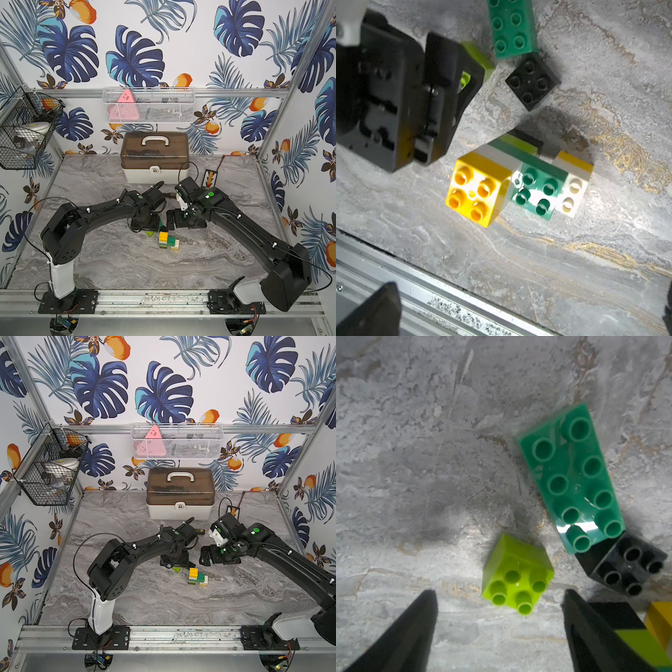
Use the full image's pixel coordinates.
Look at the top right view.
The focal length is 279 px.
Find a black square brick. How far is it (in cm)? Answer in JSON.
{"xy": [532, 81], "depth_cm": 22.6}
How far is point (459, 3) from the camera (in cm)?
25.0
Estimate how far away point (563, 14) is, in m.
0.228
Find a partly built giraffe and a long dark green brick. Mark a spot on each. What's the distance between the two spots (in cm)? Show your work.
Partly built giraffe: at (519, 184), depth ~ 20.2 cm
Long dark green brick: at (509, 11), depth ~ 22.1 cm
Difference in the image plane ~ 12.4 cm
Depth difference = 22.1 - 20.2 = 1.9 cm
Distance = sqrt(difference in the image plane**2 + depth difference**2) = sqrt(12.4**2 + 1.9**2) = 12.5 cm
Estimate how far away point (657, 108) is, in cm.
22.1
